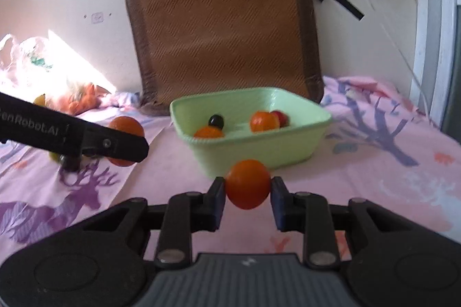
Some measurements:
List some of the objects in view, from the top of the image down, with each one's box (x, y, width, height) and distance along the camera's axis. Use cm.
- light green plastic basket: [170, 88, 161, 89], 26.4 cm
- yellow fruit: [33, 94, 13, 13], 46.0 cm
- red round fruit: [271, 110, 18, 17], 35.9 cm
- black round fruit: [208, 114, 16, 16], 36.1 cm

